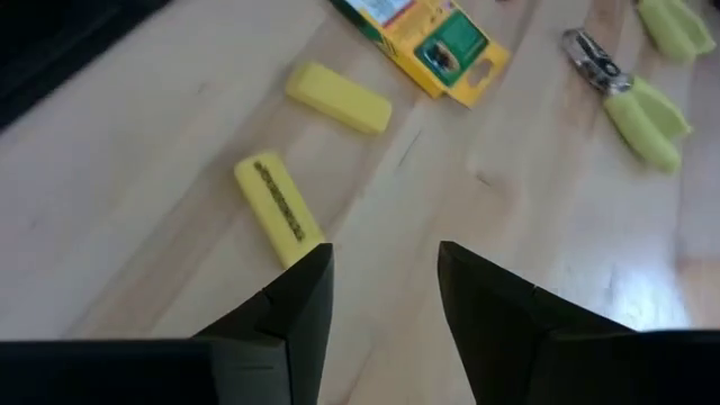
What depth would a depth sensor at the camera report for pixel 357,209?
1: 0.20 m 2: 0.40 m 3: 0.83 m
1

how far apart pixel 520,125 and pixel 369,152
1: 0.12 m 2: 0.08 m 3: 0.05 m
1

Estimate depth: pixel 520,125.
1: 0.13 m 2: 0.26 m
2

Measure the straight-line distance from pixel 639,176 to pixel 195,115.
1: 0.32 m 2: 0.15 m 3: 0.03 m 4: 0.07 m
1

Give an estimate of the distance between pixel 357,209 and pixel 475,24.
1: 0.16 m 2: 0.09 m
1

